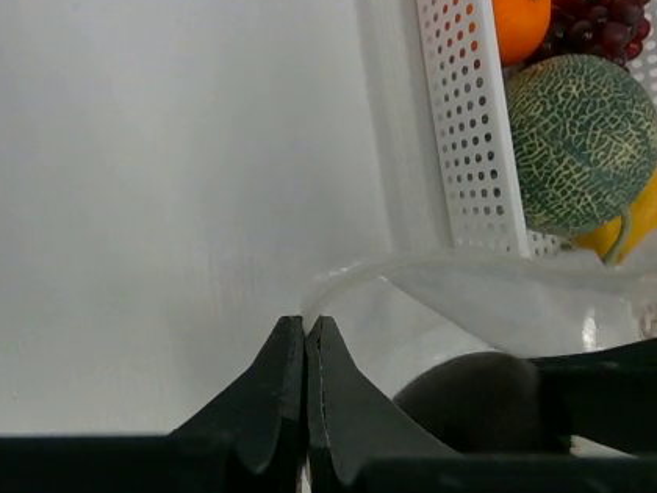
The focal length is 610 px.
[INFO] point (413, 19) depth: 0.45 meters
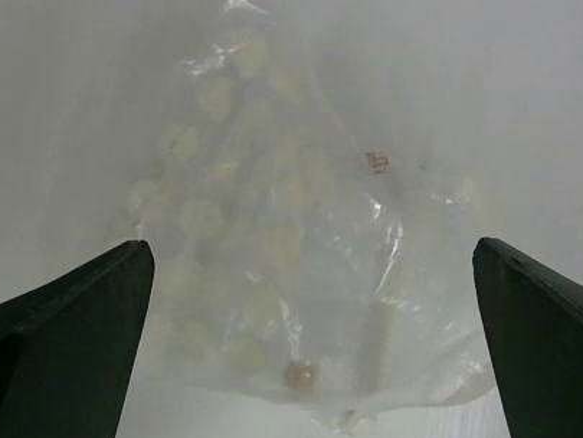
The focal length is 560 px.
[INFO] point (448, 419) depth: 0.41 meters
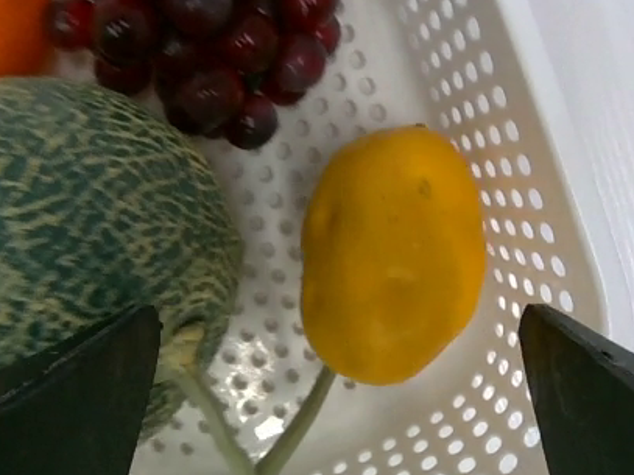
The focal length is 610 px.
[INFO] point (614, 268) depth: 0.17 meters
